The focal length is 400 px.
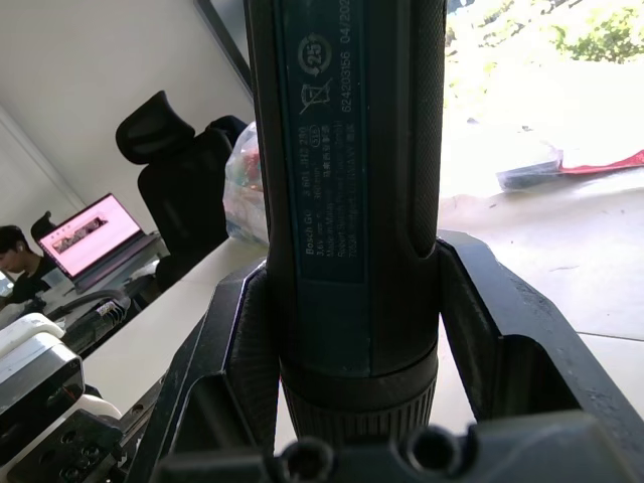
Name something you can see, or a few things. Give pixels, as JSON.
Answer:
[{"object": "laptop", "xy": [92, 236]}]

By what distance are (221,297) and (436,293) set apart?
4.2 centimetres

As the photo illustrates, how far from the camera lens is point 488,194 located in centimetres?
41.8

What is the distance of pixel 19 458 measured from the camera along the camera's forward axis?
15.0 centimetres

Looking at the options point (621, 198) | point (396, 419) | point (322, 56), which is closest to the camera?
point (322, 56)

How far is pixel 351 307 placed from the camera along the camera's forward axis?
7.3 cm

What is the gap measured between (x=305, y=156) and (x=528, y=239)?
321 mm

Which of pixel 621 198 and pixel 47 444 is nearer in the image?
pixel 47 444

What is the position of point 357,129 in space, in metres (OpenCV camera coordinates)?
(0.006, -0.018, 0.063)

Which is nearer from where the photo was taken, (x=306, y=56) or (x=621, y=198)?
(x=306, y=56)

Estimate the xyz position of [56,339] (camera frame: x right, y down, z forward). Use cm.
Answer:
(-9.4, 3.6, 14.0)

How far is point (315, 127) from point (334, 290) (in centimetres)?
2.9

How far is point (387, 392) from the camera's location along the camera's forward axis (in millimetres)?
79

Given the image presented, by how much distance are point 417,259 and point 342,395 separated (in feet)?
0.106

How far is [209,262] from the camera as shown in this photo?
0.695m

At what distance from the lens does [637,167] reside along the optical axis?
33.6cm

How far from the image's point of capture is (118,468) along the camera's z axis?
0.162 metres

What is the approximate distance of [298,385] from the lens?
0.085 meters
